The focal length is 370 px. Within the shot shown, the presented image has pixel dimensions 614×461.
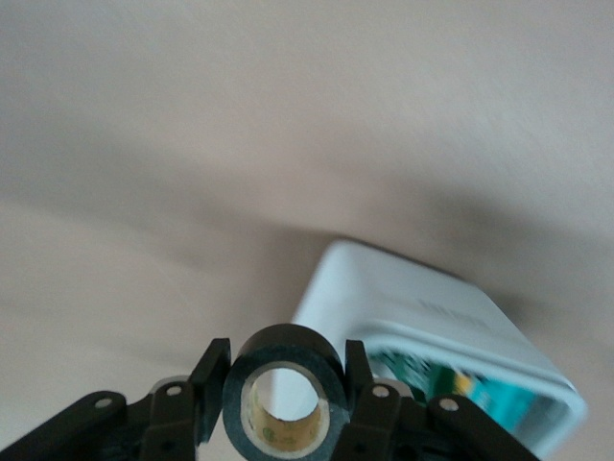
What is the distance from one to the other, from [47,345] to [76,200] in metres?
0.143

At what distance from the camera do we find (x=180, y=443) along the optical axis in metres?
0.085

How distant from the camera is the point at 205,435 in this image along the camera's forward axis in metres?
0.124

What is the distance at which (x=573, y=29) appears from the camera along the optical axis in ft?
0.770

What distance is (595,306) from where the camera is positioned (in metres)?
0.324

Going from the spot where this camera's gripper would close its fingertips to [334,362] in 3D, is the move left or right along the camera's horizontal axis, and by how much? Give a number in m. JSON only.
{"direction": "right", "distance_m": 0.020}

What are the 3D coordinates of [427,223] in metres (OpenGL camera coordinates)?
(0.090, 0.009, -0.285)

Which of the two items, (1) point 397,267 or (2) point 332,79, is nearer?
(2) point 332,79

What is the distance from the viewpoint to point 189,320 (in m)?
0.313

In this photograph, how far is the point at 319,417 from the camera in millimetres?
147

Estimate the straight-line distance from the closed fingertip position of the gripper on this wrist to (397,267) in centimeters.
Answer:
12.8

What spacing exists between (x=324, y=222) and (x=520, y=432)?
17.8cm

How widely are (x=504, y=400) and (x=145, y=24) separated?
302mm

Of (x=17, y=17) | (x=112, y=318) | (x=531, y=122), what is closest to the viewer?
(x=17, y=17)

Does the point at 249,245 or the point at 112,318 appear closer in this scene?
the point at 249,245

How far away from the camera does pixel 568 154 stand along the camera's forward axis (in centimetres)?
26.8

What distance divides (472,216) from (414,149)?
0.072 m

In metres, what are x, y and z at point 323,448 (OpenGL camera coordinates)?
(0.005, -0.081, -0.141)

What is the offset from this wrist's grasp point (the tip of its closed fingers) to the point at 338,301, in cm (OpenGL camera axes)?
(2.6, 2.5, -4.7)

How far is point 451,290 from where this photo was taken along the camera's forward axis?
0.262 m

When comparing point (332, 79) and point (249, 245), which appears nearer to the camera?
point (332, 79)

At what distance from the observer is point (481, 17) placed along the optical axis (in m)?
0.230

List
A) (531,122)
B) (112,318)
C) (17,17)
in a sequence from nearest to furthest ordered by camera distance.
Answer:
(17,17) < (531,122) < (112,318)

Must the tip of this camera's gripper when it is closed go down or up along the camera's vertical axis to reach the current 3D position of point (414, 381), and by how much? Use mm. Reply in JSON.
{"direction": "down", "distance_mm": 23}

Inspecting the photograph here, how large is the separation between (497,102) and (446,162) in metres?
0.051

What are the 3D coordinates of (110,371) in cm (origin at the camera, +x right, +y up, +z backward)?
(-18.0, -12.3, -33.3)

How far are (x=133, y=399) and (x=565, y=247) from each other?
402 mm
